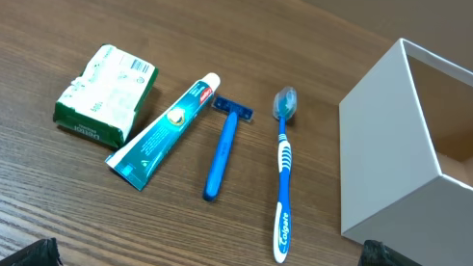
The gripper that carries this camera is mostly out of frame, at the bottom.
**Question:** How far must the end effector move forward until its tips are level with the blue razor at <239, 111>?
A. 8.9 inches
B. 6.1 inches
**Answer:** A

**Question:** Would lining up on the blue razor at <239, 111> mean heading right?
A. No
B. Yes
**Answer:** B

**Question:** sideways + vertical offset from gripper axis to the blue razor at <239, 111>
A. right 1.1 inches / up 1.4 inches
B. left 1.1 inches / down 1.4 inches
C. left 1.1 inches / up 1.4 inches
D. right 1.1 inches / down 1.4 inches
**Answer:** D

